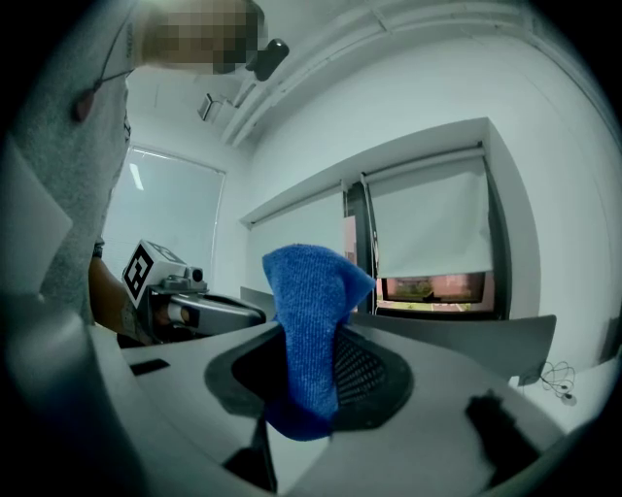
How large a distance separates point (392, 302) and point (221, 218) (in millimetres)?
1747

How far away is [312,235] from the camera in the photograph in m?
0.99

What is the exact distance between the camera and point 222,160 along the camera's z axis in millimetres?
1341

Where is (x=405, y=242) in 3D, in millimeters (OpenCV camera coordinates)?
(529, -37, 732)

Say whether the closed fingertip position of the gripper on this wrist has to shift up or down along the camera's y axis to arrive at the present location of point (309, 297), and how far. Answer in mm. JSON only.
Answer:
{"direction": "up", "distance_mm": 26}

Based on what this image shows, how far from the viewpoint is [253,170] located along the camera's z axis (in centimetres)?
146.8

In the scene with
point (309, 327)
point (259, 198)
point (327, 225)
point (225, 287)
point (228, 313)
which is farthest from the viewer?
point (225, 287)

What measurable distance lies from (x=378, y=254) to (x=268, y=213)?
103.4 centimetres

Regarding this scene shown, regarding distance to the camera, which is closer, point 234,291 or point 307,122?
point 307,122

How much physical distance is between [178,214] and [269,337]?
166.8cm

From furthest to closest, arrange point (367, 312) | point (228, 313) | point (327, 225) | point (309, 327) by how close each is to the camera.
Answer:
point (327, 225)
point (367, 312)
point (228, 313)
point (309, 327)

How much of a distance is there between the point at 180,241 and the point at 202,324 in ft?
5.04

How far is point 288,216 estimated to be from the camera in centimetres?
118.1

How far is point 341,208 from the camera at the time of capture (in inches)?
33.92

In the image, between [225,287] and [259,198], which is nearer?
[259,198]

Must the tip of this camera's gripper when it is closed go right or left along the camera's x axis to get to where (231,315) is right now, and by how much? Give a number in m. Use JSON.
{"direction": "left", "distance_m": 0.069}

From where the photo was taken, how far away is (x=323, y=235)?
93.0 cm

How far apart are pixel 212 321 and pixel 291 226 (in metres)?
1.06

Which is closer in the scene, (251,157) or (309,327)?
(309,327)

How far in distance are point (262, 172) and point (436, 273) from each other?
1.58m

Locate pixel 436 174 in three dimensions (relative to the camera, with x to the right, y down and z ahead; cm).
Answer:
(66.4, -39.5, 57.9)

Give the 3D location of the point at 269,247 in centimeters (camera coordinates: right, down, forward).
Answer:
(-38.1, -1.6, 131.0)

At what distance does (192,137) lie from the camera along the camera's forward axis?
1.09m

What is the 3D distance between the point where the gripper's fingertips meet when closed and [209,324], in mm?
96

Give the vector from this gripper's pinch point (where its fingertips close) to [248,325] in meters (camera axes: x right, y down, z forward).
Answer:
(-0.055, 0.024, 0.022)

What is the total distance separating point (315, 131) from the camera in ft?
2.88

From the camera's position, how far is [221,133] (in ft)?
4.22
